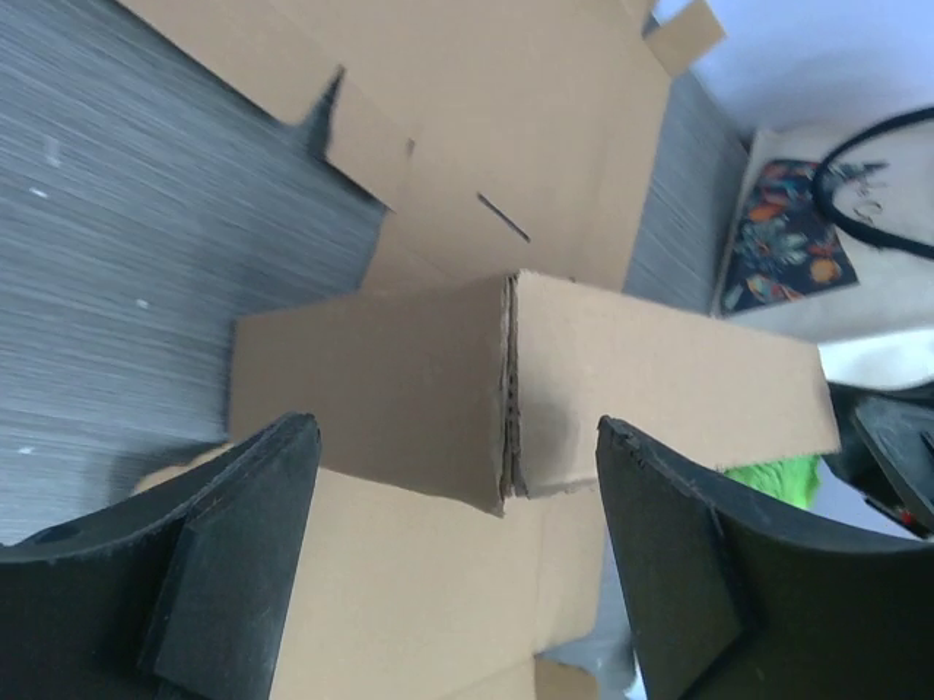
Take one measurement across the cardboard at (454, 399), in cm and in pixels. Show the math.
Actual size ≈ 31.0 cm
Endpoints: (231, 431), (817, 349)
Size in pixels = √((817 − 231)² + (431 − 349)²) = 592 px
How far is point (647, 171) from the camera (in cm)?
54.4
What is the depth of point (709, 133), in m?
0.638
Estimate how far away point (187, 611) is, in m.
0.078
